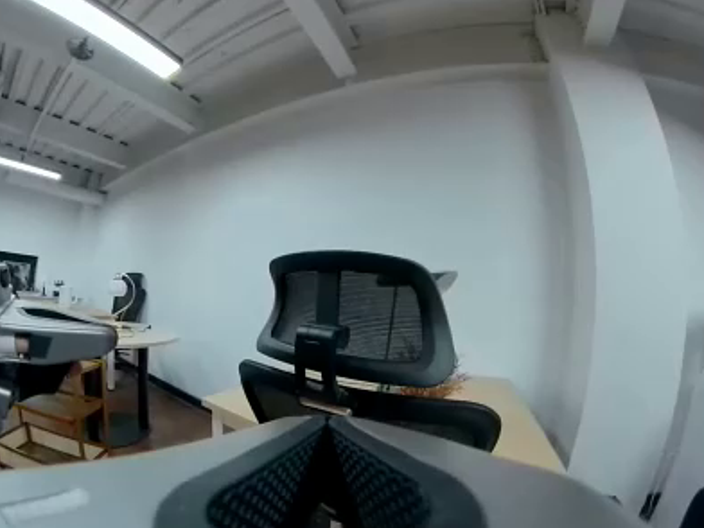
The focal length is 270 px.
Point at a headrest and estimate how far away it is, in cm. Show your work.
Pixel: (387, 306)
Edge pixels: (352, 378), (372, 254)
Apparent size = sqrt((372 - 352)^2 + (378 - 254)^2) = 126 px
Actual size: about 16.9 cm
Distance = focal length * actual size / apparent size = 270 * 16.9 / 126 = 36.2 cm
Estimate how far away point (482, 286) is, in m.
1.31
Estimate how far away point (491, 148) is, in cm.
129.2
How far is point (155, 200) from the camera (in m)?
2.58
